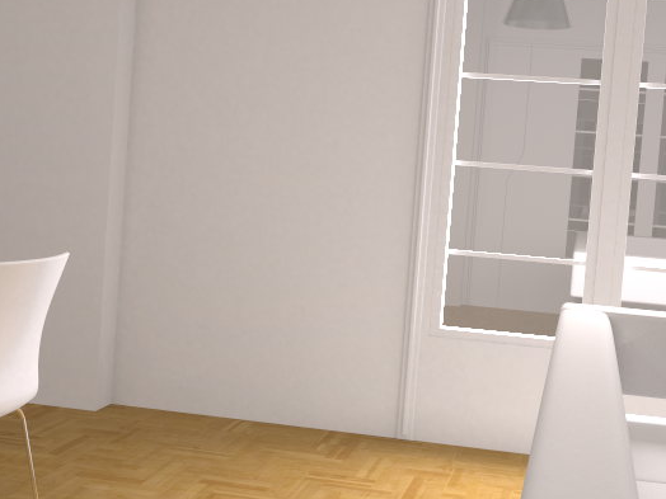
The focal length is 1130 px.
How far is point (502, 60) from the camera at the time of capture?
5.09 m

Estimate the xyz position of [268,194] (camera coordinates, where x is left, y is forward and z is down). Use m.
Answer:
(0.30, 5.33, -0.26)

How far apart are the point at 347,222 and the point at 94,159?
1227 millimetres

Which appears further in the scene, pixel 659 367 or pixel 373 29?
pixel 373 29

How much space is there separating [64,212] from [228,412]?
4.03ft

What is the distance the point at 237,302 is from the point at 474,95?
4.88ft

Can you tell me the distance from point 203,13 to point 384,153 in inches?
43.2

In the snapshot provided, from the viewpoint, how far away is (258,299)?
5366 millimetres

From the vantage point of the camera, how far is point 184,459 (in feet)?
15.3

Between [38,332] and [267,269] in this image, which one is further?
[267,269]

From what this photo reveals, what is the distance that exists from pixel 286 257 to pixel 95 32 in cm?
138

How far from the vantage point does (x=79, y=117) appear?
532 cm

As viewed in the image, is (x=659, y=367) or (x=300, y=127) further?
(x=300, y=127)

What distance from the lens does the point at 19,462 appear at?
4.45m

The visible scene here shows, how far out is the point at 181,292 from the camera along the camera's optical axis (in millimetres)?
5451

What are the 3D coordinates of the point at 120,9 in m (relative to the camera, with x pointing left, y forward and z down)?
(0.99, 5.24, -1.12)

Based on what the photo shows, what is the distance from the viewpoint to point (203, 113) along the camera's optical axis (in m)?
5.37

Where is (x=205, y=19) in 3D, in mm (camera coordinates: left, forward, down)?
(606, 5340, -1093)

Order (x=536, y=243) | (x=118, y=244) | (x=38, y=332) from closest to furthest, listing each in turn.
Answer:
(x=38, y=332) → (x=536, y=243) → (x=118, y=244)

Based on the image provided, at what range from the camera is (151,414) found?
540cm

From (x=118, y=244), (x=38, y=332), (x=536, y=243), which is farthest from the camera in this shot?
(x=118, y=244)

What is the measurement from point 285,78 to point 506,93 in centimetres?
103

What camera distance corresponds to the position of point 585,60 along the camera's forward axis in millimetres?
5011
